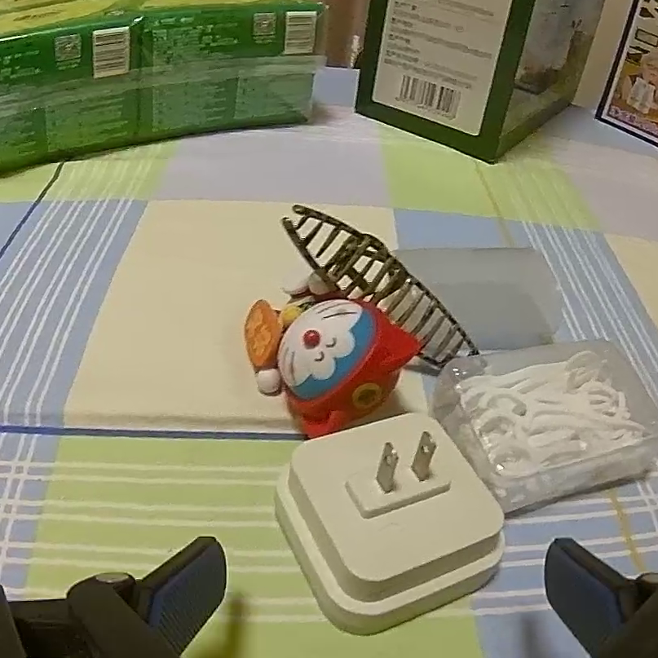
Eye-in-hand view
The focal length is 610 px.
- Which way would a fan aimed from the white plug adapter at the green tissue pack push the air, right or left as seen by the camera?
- Left
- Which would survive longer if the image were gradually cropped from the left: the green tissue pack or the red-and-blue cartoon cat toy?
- The red-and-blue cartoon cat toy
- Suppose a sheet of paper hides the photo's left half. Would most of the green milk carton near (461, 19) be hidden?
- No
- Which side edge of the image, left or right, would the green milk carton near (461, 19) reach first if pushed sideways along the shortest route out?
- Right
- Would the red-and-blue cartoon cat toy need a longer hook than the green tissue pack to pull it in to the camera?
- No
